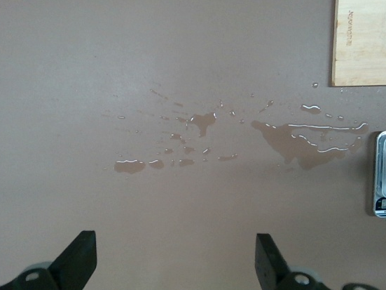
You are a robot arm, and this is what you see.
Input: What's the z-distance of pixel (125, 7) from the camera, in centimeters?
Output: 58.3 cm
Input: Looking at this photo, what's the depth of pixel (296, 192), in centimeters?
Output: 64.5 cm
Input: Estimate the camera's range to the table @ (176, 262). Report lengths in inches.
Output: 26.8 in
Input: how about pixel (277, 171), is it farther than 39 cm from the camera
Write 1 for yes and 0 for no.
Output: 1
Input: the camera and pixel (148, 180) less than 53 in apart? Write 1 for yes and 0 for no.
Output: 1
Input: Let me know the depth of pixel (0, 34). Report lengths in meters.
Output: 0.595 m
